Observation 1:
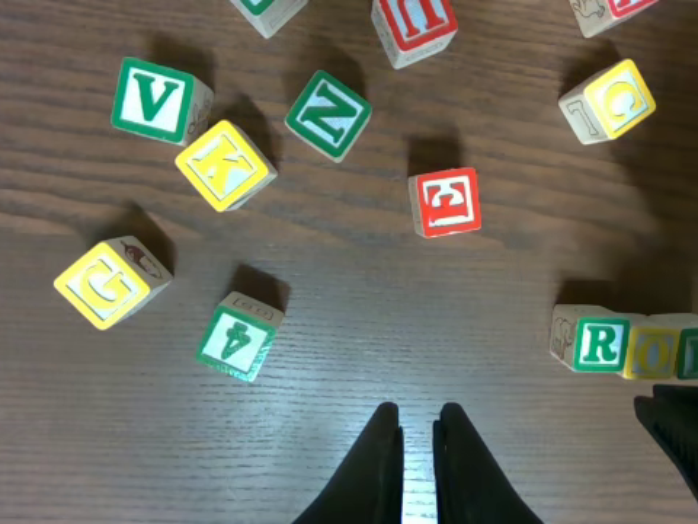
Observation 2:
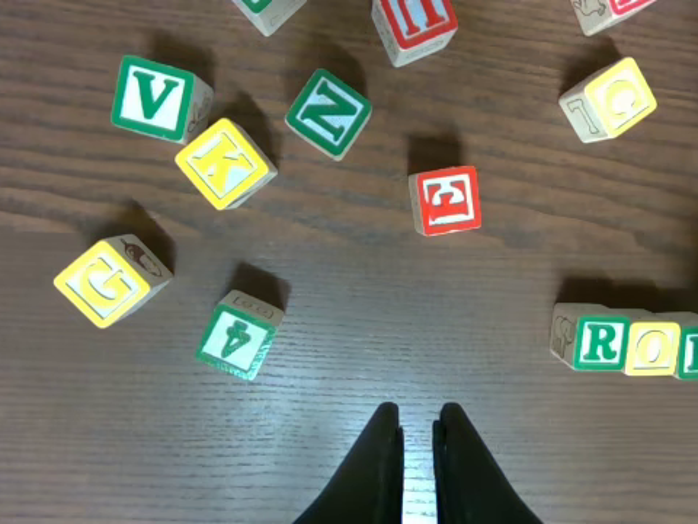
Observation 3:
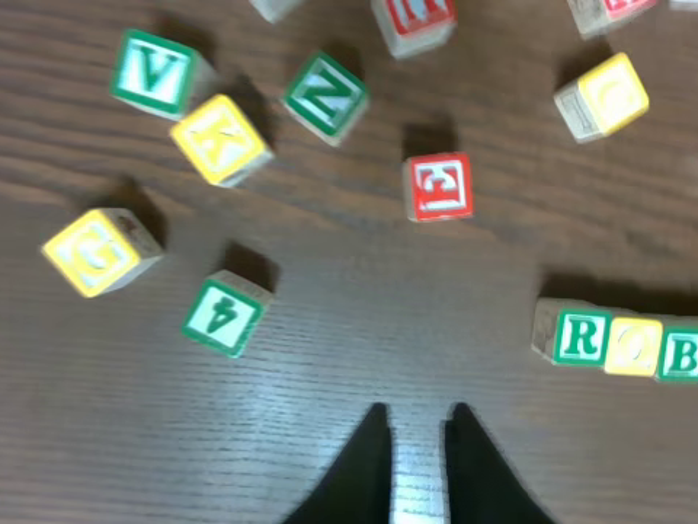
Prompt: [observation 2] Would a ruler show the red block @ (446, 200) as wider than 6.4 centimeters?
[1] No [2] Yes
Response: [1] No

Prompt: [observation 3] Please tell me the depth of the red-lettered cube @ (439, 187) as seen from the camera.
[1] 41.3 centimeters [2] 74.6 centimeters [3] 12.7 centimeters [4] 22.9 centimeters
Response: [4] 22.9 centimeters

